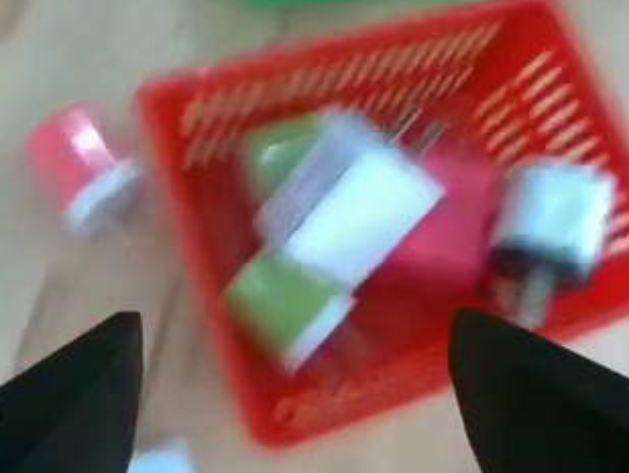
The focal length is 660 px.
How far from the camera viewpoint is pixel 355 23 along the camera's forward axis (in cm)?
28.3

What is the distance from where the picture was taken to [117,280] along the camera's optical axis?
22.9 cm

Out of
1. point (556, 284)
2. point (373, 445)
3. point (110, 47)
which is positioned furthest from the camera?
point (110, 47)

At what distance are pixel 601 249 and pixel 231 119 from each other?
13.1 cm

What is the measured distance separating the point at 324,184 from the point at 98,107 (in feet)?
0.330

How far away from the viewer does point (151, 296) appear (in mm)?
230

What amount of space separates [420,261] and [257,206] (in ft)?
0.193

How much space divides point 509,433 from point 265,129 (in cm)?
16.3

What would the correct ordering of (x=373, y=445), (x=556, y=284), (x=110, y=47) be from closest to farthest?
(x=556, y=284), (x=373, y=445), (x=110, y=47)

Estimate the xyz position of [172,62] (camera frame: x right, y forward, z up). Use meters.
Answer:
(-0.057, 0.259, 0.069)

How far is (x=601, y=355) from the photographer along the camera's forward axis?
269mm

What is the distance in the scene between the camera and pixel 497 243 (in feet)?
0.717

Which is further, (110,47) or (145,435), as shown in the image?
(110,47)

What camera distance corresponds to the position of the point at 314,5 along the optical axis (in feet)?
0.918

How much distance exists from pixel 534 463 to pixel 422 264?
0.142 metres

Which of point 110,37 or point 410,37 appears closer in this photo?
point 410,37

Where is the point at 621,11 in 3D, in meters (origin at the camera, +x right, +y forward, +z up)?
(0.143, 0.324, 0.105)

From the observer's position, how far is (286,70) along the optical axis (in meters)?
0.219

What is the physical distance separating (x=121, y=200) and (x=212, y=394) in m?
0.074

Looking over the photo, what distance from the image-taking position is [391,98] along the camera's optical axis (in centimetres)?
26.1

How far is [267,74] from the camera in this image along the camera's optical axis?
217 mm

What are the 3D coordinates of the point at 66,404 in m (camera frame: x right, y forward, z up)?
(-0.028, 0.071, -0.019)
